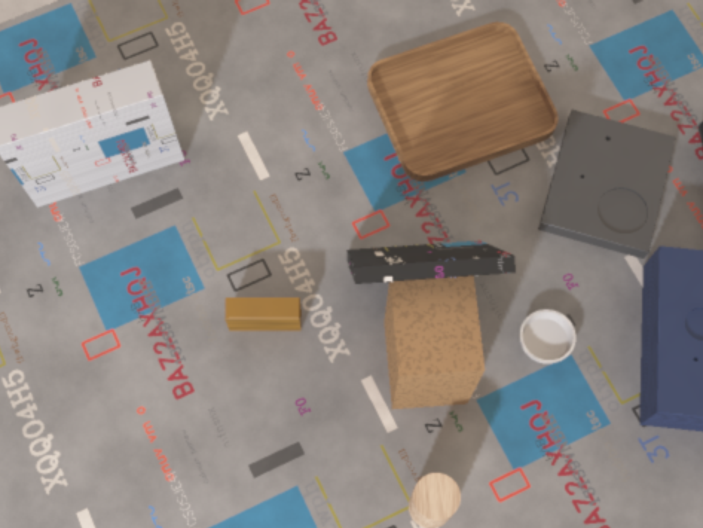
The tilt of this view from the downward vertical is 22 degrees.
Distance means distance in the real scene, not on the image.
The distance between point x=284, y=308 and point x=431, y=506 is 9.1 inches.
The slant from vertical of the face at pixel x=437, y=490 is 90 degrees.
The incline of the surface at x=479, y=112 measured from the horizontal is 0 degrees.
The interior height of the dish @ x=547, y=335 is 0.5 inches.
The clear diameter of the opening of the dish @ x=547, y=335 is 1.9 inches.
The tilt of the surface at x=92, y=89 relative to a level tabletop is 0 degrees.
